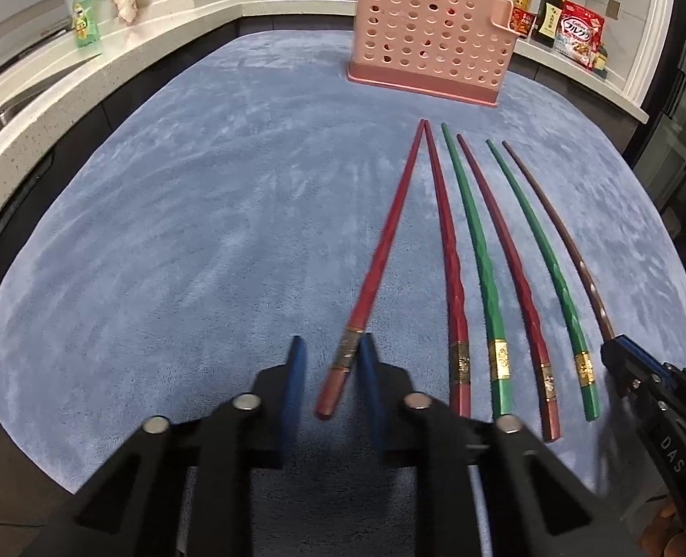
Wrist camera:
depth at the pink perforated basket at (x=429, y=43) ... 9.3 inches
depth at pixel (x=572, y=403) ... 4.6 inches
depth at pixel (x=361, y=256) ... 6.1 inches
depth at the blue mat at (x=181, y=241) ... 5.9 inches
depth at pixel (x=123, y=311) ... 4.9 inches
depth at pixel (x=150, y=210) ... 6.3 inches
